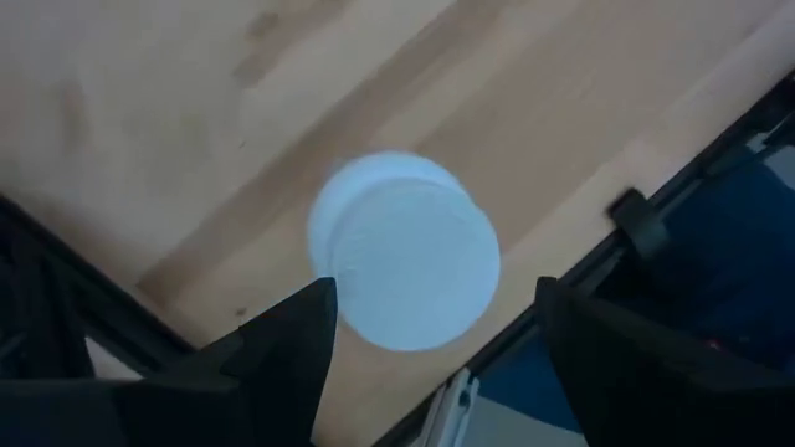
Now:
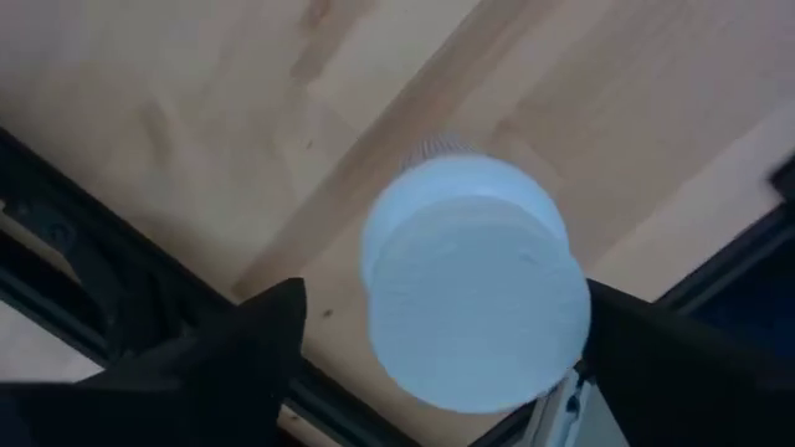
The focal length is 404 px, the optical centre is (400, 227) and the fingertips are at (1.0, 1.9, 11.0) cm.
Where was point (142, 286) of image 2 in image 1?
[32, 272]
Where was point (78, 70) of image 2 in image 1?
out of view
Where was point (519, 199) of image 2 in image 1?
[449, 185]
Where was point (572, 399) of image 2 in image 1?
[463, 393]
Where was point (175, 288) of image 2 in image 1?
[71, 277]
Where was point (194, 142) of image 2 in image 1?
[116, 128]
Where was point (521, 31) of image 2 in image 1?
[444, 66]
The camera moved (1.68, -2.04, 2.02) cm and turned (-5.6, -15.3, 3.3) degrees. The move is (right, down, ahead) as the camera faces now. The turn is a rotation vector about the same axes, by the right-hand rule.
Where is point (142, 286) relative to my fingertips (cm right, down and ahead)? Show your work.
Match in image 1: (32, 272)
Lens distortion: small
With the camera's turn undone = (32, 272) rotated by (5.6, 15.3, -3.3) degrees = (197, 243)
Disparity in x = 197 − 142 = 55 px
Pixels from centre = 197 − 400 = -203 px
Depth = (focal length × move right − pixels from centre × move ahead) ÷ disparity = (404 × 1.68 − (-203) × 2.02) ÷ 55 = (678.72 − (-410.06)) ÷ 55 = 1088.78 ÷ 55 = 19.8 cm
Right of the camera ≈ -12.8 cm
Down from the camera ≈ 2.9 cm
Offset = (right, down, depth) − fingertips = (-12.8, 2.9, 19.8) − (1.0, 1.9, 11.0) = (-13.8, 1.0, 8.8) cm
Between the fingers? no
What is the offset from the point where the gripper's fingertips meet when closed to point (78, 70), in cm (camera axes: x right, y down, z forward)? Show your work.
Match in image 1: out of view, so can't triangulate
Depth by eye ≈ 19.2 cm
Right of the camera ≈ -15.5 cm
Down from the camera ≈ -7.6 cm
Offset = (right, down, depth) − fingertips = (-15.5, -7.6, 19.2) − (1.0, 1.9, 11.0) = (-16.5, -9.5, 8.2) cm
Between the fingers? no
